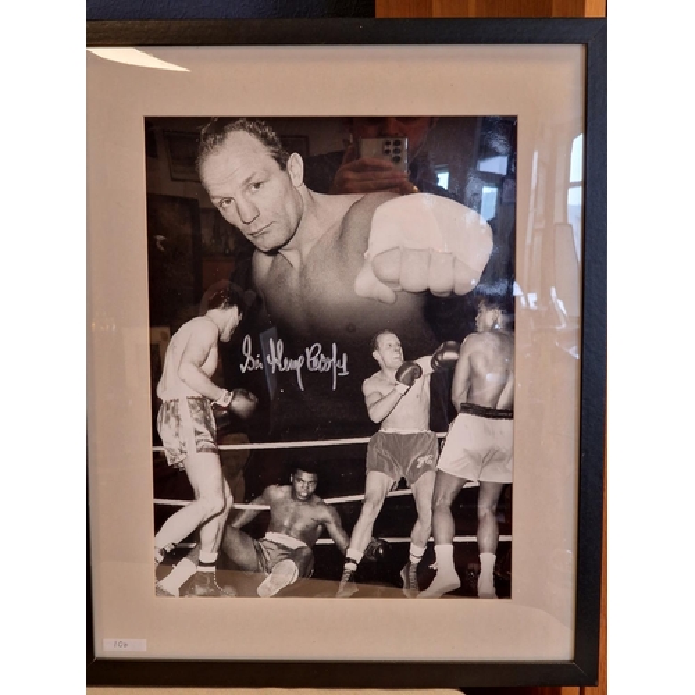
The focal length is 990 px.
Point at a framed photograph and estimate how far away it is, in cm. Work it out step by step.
Position in the image: (348, 353)
Opposite edges: (342, 687), (359, 20)
Apparent span = sqrt((359 - 342)^2 + (687 - 20)^2) = 667 px
Physical span: about 53.0 cm
Depth = focal length * physical span / apparent span = 990 * 53.0 / 667 = 78.7 cm
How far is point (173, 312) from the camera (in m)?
0.786
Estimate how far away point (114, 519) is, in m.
0.795
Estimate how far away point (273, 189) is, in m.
0.781
